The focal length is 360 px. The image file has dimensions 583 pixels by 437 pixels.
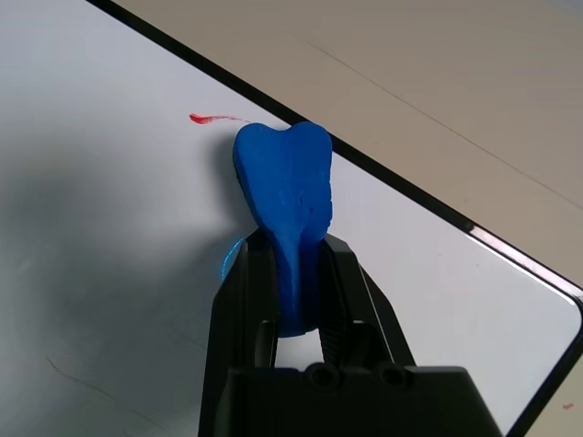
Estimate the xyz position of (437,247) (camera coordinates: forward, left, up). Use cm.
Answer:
(17.6, -7.1, -1.4)

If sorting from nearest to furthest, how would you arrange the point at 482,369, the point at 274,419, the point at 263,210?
the point at 274,419
the point at 263,210
the point at 482,369

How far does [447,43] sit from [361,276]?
15.9 cm

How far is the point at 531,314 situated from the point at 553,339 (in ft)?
0.05

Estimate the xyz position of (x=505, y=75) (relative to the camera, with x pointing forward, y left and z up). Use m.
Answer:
(0.195, -0.116, 0.077)

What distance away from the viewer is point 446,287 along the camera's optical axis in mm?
173

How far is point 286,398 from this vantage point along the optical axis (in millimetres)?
62

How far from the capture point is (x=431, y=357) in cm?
16.6

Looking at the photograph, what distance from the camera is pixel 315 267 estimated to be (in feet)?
0.39

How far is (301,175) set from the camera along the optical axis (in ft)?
0.43

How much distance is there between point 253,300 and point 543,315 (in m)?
0.16

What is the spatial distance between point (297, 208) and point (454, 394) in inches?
3.04

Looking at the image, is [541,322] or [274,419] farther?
[541,322]

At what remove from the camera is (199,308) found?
0.16 m

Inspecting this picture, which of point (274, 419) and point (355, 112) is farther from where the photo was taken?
point (355, 112)

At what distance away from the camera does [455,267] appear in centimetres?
17.5

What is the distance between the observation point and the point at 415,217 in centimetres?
17.8

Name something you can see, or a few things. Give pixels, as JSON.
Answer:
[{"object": "red stroke", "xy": [211, 119]}, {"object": "eraser", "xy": [284, 191]}, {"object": "whiteboard", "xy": [108, 210]}]
